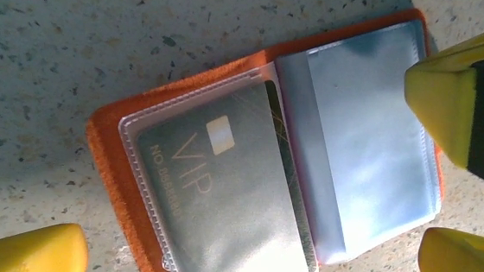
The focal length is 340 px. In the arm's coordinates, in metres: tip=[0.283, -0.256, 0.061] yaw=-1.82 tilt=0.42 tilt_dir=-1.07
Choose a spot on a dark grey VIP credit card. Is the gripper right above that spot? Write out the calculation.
Dark grey VIP credit card: at (217, 161)
Where the gripper would land: (230, 208)
Error right in the picture ≈ -0.004 m
Error up in the picture ≈ 0.016 m
Picture right, in the arm's axes = (cos(yaw), sin(yaw)) = (cos(-1.82), sin(-1.82)) = (-0.247, -0.969)
Picture up, in the arm's axes = (-sin(yaw), cos(yaw)) = (0.969, -0.247)
Move = error right · picture right + error up · picture up = -0.004 · (-0.247, -0.969) + 0.016 · (0.969, -0.247) = (0.016, 0.000) m
New position = tip + move = (0.283, -0.256) + (0.016, 0.000) = (0.299, -0.256) m
Distance to move = √(0.016² + 0.000²) = 0.016 m
Lined up (within 0.02 m)? 0.016 < 0.02, so yes
